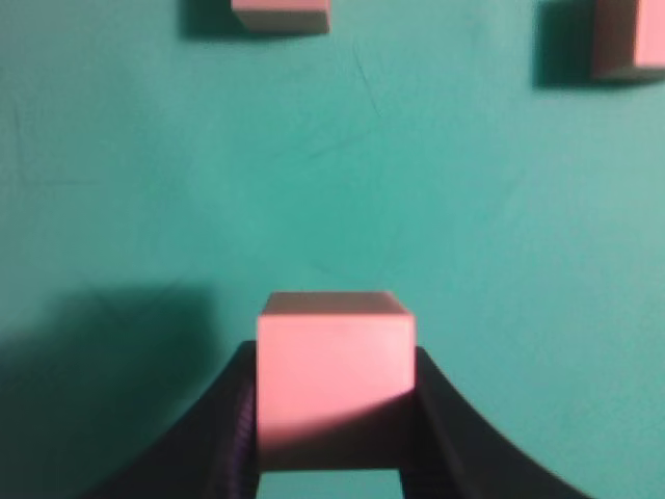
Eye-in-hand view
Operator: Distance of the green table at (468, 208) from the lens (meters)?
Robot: approximately 0.195 meters
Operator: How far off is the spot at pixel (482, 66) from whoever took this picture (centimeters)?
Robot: approximately 18.9 centimeters
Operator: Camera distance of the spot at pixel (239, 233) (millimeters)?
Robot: approximately 196 millimeters
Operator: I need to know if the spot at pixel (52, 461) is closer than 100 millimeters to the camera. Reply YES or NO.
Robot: NO
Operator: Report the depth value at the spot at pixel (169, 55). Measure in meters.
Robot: approximately 0.189 meters
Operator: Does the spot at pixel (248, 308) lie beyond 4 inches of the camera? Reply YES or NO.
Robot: YES
